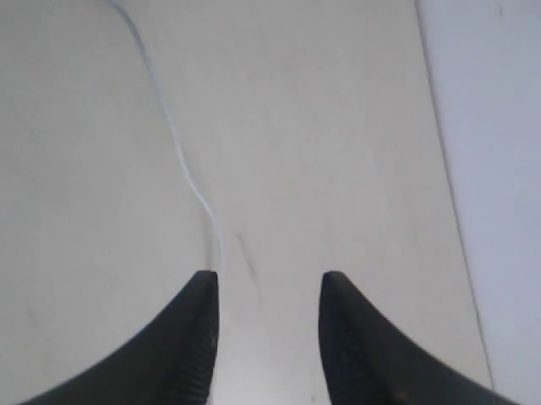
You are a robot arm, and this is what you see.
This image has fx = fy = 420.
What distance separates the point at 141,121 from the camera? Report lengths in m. 0.175 m.
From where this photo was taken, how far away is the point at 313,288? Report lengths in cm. Estimated at 25.0 cm.
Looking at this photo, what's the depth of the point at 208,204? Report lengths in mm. About 201 mm.
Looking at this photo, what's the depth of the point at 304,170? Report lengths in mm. The camera is 224 mm from the point at 304,170.
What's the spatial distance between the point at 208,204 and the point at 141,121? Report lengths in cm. 5.0 cm or so.
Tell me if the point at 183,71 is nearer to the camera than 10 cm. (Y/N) N.
